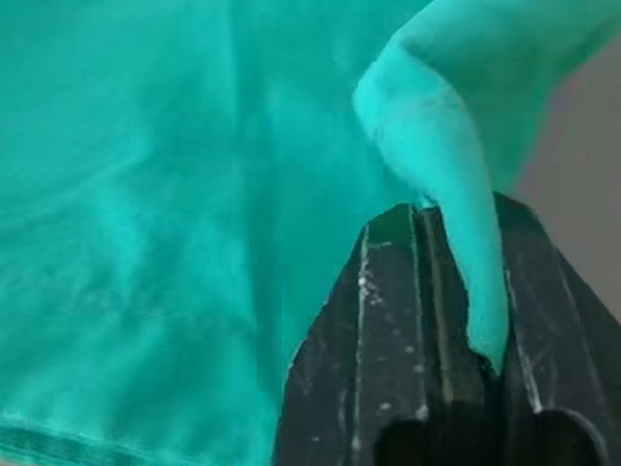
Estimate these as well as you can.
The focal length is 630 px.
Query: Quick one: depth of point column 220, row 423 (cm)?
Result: Around 9.9cm
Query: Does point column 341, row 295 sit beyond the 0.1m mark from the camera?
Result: No
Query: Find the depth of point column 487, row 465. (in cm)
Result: Around 6.2cm
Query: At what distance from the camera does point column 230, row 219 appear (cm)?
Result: Around 11.2cm
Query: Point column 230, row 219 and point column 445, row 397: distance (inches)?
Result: Around 2.4in
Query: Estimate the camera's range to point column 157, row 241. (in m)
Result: Around 0.111m
